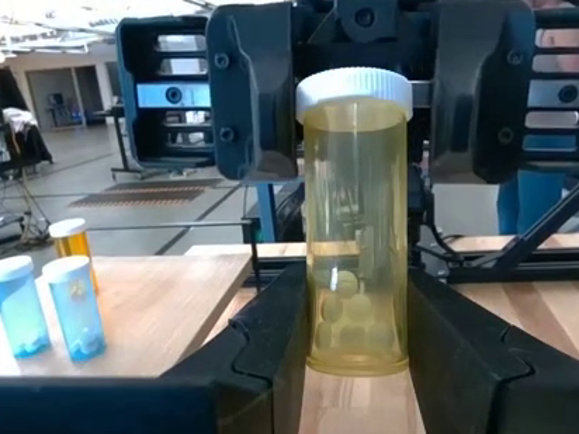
Q1. What's the as-the-crow-flies distance from the pale yellow bottle @ 353,219 to pixel 470,326 in cm?
A1. 4.0

Q2. How far is the pale yellow bottle @ 353,219 from where the picture was taken in cm?
A2. 10.5

Q3. At what distance from the camera does pixel 488,413 appear in cm?
A3. 6.1

